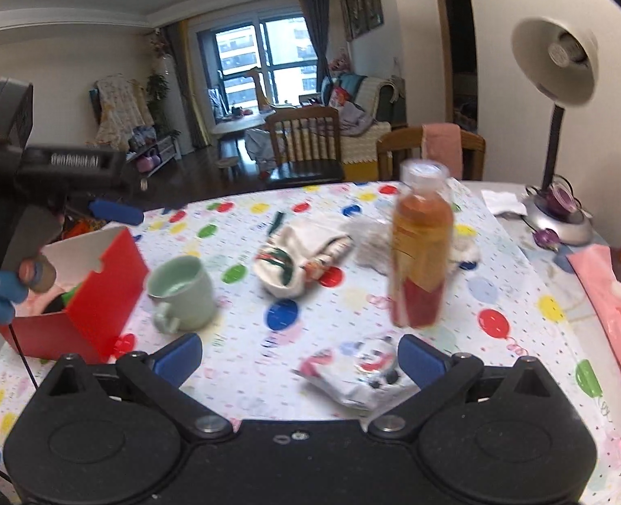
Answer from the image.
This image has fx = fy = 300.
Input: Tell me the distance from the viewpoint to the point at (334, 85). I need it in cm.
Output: 368.3 centimeters
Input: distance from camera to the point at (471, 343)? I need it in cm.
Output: 30.1 centimeters
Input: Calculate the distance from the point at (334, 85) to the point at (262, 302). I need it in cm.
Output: 405.1 centimeters
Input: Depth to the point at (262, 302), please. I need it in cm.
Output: 40.4 centimeters
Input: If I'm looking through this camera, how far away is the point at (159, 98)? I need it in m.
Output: 3.665 meters
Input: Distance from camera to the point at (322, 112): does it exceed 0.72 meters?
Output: yes
